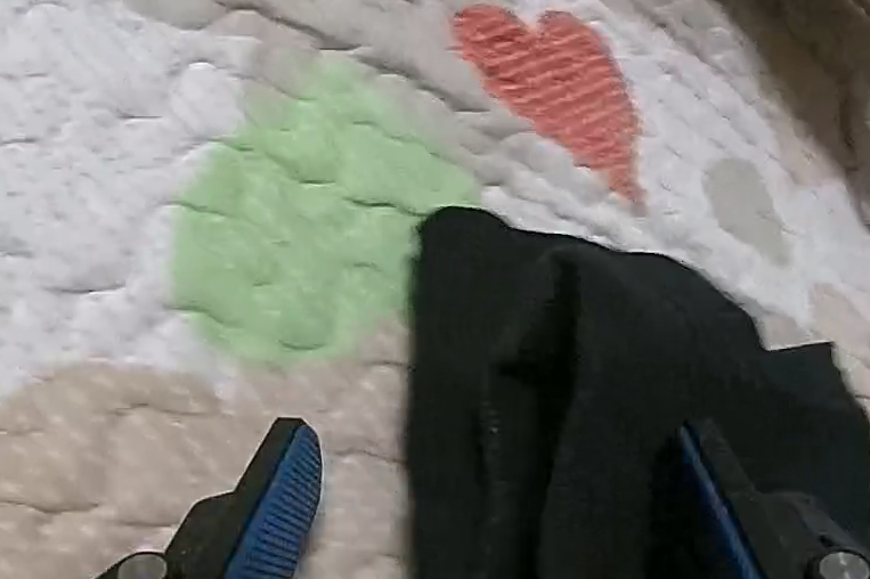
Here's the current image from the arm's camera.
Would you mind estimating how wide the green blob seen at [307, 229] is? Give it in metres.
Approx. 0.061 m

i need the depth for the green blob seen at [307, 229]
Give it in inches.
Approx. 6.4 in

